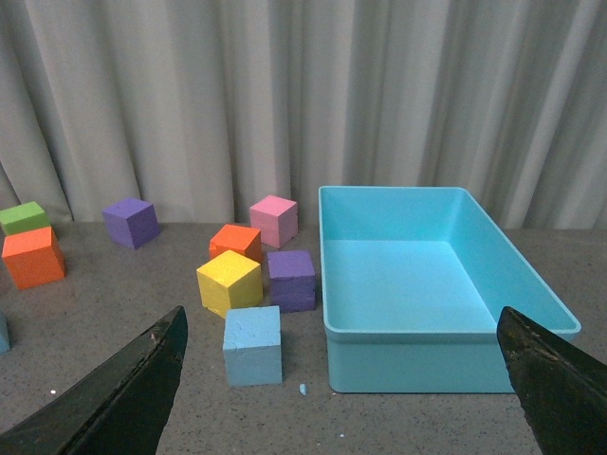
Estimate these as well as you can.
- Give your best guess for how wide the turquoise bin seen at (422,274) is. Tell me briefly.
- About 0.278 meters across.
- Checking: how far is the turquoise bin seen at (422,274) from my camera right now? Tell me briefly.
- Estimated at 0.579 meters.
